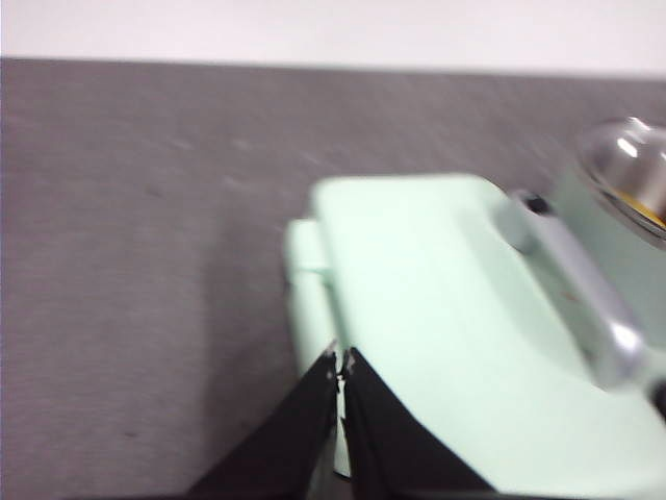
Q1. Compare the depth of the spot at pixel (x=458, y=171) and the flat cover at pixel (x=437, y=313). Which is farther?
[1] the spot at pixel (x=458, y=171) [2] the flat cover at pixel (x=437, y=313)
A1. [1]

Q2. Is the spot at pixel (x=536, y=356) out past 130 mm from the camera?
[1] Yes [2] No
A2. [1]

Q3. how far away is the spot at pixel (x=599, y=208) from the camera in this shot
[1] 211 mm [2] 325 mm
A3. [2]

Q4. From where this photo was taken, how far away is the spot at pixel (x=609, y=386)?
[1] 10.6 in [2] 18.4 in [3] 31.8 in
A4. [1]

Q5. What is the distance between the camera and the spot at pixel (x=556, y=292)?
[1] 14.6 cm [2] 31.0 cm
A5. [2]

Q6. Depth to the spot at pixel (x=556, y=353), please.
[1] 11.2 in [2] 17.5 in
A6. [1]

